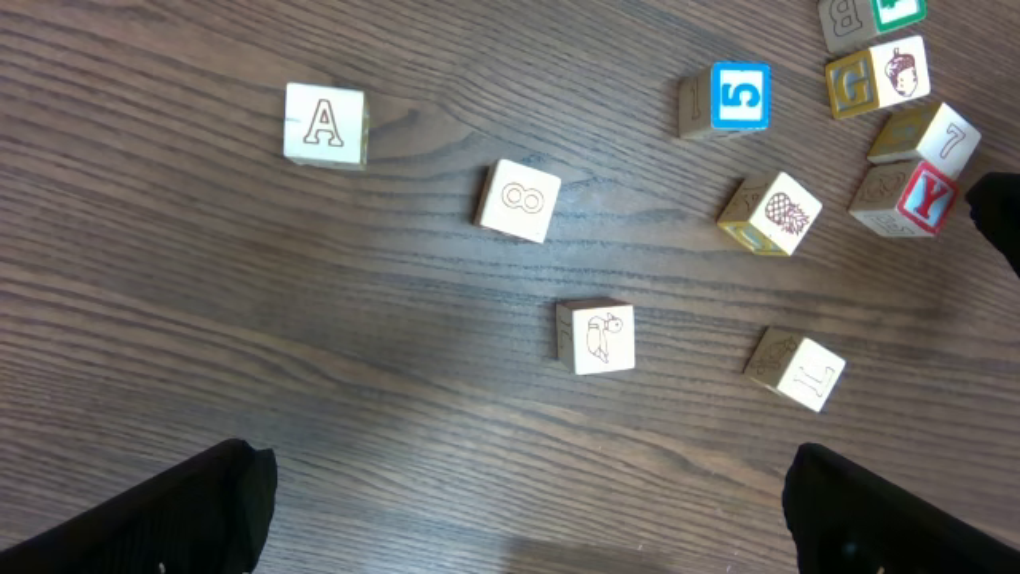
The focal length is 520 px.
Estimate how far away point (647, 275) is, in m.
0.27
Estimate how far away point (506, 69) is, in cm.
24.9
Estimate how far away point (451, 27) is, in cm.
24.3
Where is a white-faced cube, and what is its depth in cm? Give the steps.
Location: (327, 110)
Opposite edges: (286, 123), (367, 129)
Apparent span = sqrt((367 - 286)^2 + (129 - 123)^2) = 81 px
Physical span: about 3.2 cm
Distance from the camera = focal length * physical span / apparent span = 520 * 3.2 / 81 = 20.5 cm
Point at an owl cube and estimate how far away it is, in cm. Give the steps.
Location: (596, 319)
Opposite edges: (594, 300), (598, 372)
Apparent span = sqrt((598 - 594)^2 + (372 - 300)^2) = 72 px
Physical span: about 3.3 cm
Distance from the camera = focal length * physical span / apparent span = 520 * 3.3 / 72 = 23.8 cm
